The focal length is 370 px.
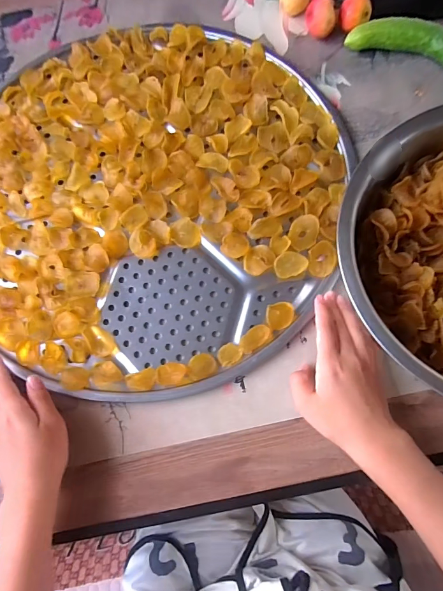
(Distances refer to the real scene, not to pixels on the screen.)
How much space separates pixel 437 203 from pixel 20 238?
0.462m

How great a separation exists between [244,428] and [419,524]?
173 mm

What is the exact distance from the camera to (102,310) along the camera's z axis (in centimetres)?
42.2

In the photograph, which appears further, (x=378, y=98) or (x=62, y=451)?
(x=378, y=98)

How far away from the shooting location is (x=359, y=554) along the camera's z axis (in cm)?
39.9

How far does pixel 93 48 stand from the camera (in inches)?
21.94

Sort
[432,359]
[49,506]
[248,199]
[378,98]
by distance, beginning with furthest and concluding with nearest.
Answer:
[378,98]
[248,199]
[432,359]
[49,506]

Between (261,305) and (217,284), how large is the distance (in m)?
0.056

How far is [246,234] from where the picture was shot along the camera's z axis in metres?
0.449

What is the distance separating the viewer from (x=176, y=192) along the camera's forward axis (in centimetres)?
47.1

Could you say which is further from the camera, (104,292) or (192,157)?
(192,157)

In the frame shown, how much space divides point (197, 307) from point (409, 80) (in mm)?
409

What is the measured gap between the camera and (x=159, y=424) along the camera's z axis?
1.238 ft

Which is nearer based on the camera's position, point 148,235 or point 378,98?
point 148,235

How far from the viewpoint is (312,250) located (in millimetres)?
438

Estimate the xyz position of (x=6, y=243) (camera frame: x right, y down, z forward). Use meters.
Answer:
(-0.261, -0.059, 0.455)

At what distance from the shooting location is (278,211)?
45.0 cm

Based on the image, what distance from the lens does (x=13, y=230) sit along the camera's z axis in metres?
0.459

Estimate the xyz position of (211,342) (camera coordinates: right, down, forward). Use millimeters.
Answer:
(-11, 54, 406)

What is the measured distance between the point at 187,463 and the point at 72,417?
5.27 inches

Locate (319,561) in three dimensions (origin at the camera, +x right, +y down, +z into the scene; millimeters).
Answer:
(115, 313, 399)

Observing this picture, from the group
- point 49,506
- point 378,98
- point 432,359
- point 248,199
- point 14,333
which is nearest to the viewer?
point 49,506

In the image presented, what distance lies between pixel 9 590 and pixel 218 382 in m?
0.260
